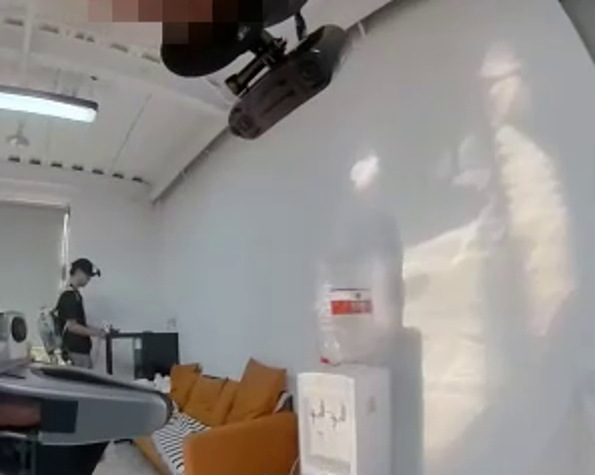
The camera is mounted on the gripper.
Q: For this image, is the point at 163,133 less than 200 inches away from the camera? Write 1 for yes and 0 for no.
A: 1
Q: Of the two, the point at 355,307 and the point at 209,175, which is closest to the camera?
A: point at 355,307
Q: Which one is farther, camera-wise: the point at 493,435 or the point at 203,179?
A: point at 203,179
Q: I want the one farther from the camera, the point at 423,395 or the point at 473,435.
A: point at 423,395
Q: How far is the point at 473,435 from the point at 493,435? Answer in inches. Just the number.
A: 3.3
